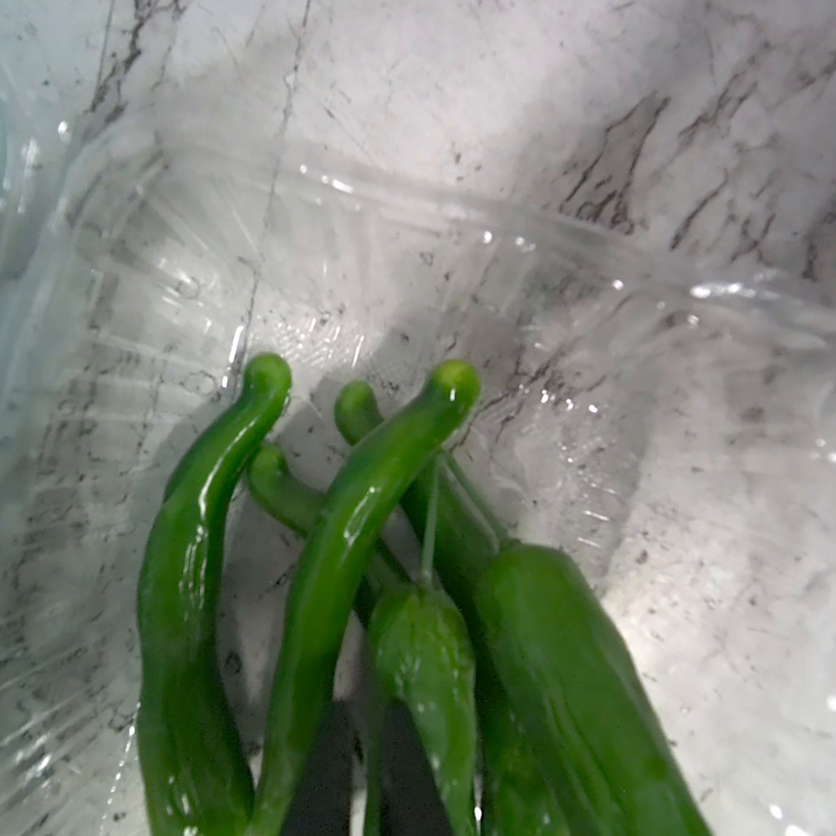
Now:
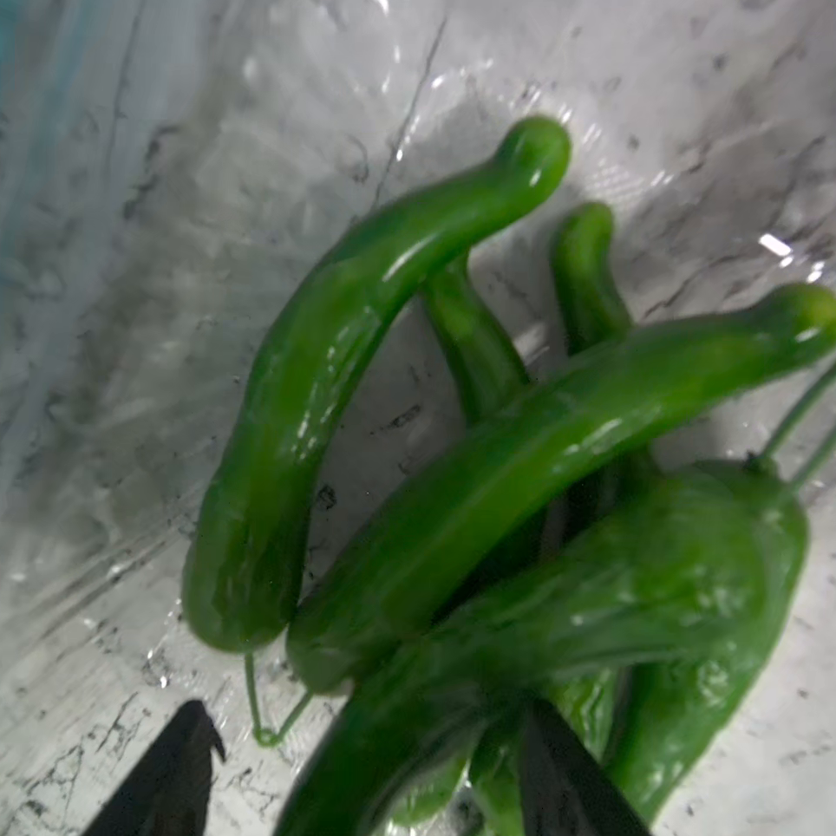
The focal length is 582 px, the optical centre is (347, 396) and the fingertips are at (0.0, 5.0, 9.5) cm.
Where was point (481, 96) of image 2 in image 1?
[292, 327]
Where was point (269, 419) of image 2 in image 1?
[159, 637]
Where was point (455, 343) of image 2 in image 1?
[279, 513]
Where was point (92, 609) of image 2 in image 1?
[32, 827]
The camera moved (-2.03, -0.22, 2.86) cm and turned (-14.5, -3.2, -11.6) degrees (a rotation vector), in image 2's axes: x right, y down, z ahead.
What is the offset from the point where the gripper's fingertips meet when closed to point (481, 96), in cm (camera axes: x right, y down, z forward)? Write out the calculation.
Same point in image 1: (292, 327)
Lens distortion: small
Corrected for the turn = (292, 327) rotated by (14.5, 3.2, 11.6) degrees = (354, 164)
Shift in x = 354 - 481 = -127 px
Pixels from centre = 354 - 347 = 7 px
Depth = (focal length × move right - pixels from centre × move ahead) / shift = (582 × (-2.03) - 7 × 2.86) / (-127) = (-1181.46 - 20.02) / (-127) = -1201.48 / (-127) = 9.5 cm
Right of the camera ≈ 2.2 cm
Down from the camera ≈ -4.6 cm
Offset = (right, down, depth) - fingertips = (2.2, -4.6, 9.5) - (0.0, 5.0, 9.5) = (2.2, -9.6, 0.0) cm
Would closing now pinch that exact spot? no
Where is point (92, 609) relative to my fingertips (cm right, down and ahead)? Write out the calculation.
Same point in image 1: (32, 827)
Lens distortion: small, but non-square pixels can throw off triangulation
Estimated depth ≈ 12.5 cm
Right of the camera ≈ -5.5 cm
Down from the camera ≈ 4.3 cm
Offset = (right, down, depth) - fingertips = (-5.5, 4.3, 12.5) - (0.0, 5.0, 9.5) = (-5.5, -0.7, 3.0) cm
Would closing now pinch that exact spot? no
